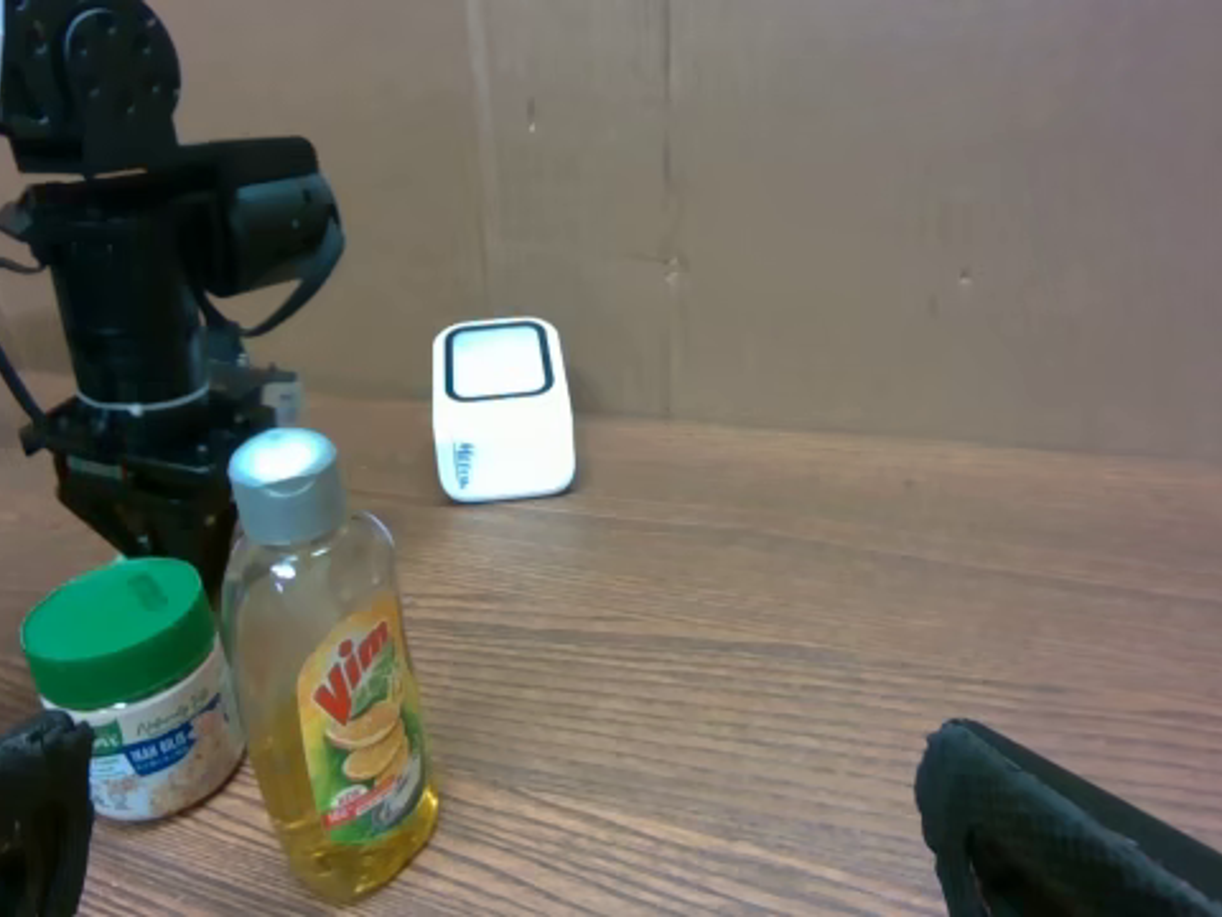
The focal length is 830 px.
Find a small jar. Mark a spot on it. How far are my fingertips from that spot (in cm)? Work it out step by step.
Where the fingertips would meet: at (525, 758), depth ≈ 9.5 cm
Small jar: at (118, 635), depth ≈ 29.9 cm
Forward = object depth - fingertip depth = 29.9 - 9.5 = 20.4 cm
Right of the fingertips ≈ -14.8 cm
Down from the fingertips ≈ 3.1 cm
Total distance = √(forward² + right² + down²) = √(20.4² + (-14.8)² + 3.1²) = 25.4 cm
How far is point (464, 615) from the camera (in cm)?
43.4
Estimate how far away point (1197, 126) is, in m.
0.453
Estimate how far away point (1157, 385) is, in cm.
51.2
